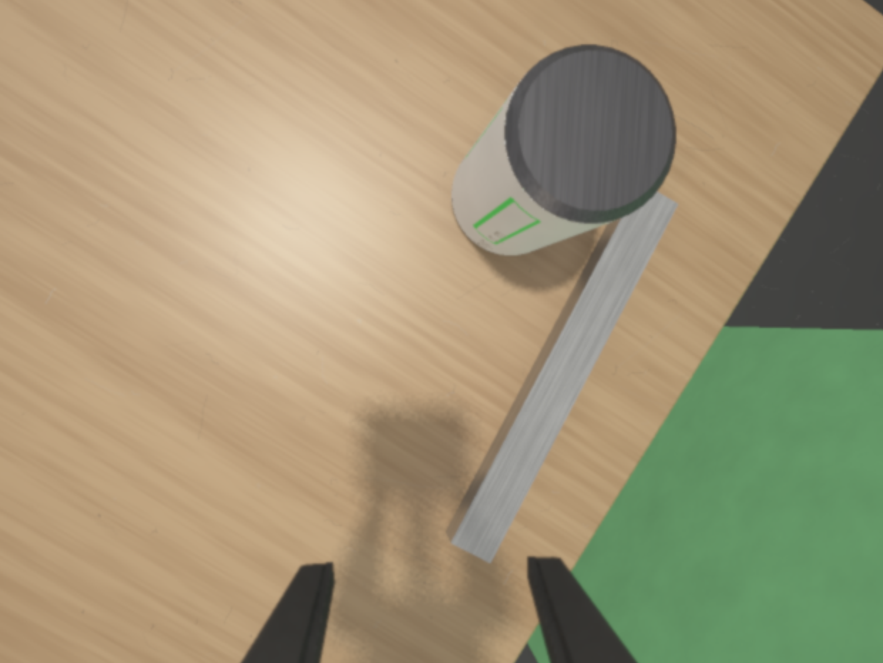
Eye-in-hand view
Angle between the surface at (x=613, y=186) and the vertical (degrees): 90°
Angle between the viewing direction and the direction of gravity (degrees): 9°
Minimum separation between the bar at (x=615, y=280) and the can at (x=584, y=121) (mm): 25 millimeters
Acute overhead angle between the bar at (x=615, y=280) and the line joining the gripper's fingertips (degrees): 59°
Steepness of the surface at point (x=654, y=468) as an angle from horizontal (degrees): 90°
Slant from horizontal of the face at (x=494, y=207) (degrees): 90°
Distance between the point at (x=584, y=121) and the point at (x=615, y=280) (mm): 131 millimeters
